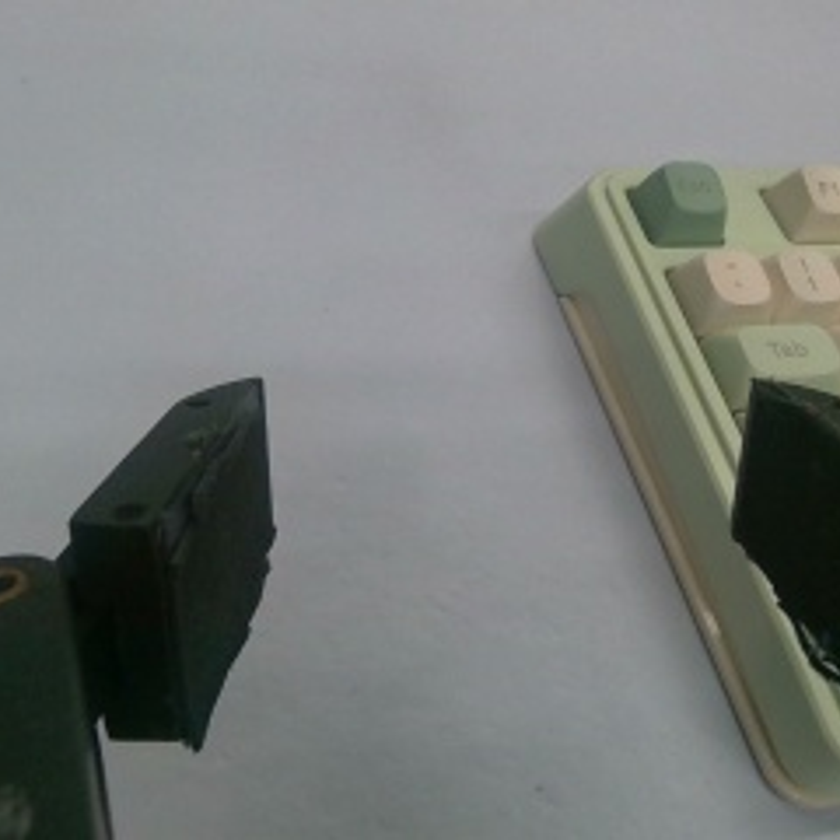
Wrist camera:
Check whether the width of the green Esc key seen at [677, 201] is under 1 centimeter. no
